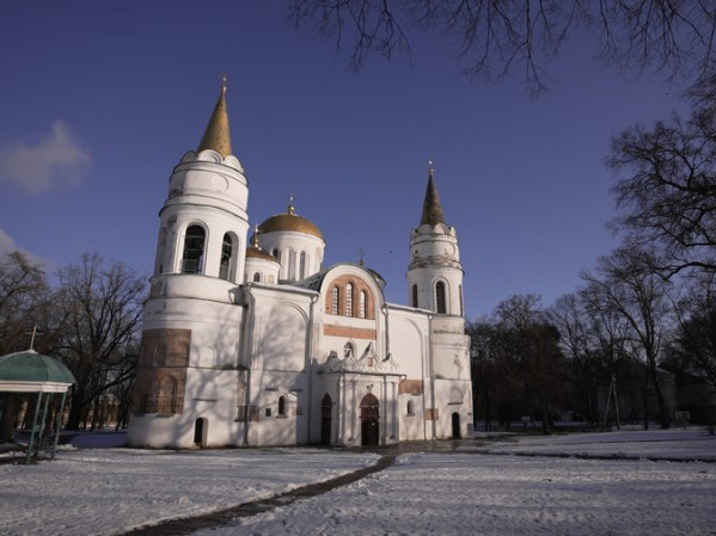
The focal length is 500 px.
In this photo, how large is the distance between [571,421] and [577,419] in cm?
180

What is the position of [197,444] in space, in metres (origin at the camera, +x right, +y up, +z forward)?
(-7.91, -8.78, 25.18)

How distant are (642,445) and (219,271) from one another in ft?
73.5

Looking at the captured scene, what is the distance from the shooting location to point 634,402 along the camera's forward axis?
2428 inches

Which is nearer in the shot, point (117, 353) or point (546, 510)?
point (546, 510)

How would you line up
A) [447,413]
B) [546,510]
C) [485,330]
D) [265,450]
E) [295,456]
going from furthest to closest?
1. [485,330]
2. [447,413]
3. [265,450]
4. [295,456]
5. [546,510]

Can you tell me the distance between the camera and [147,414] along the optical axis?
24421 millimetres

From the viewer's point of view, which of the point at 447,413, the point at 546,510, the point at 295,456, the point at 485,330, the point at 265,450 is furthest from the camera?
the point at 485,330

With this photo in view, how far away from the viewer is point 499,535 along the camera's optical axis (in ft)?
20.5

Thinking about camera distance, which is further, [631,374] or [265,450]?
[631,374]

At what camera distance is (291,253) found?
38.8 m

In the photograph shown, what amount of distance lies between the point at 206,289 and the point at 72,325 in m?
10.5

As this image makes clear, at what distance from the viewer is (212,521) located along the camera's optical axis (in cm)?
780

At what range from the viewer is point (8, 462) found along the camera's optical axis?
53.5 feet

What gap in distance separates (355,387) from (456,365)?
10155 mm

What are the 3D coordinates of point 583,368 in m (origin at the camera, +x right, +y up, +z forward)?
(22.43, -9.97, 48.82)

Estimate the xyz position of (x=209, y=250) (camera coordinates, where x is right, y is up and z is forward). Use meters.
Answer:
(-8.07, 0.97, 27.74)

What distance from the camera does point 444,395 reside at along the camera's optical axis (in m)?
34.6

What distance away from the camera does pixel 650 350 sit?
38.1m

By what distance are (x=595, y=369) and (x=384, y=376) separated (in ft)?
100

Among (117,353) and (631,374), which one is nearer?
(117,353)

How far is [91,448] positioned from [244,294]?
10293mm

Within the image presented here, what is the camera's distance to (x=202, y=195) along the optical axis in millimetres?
27960
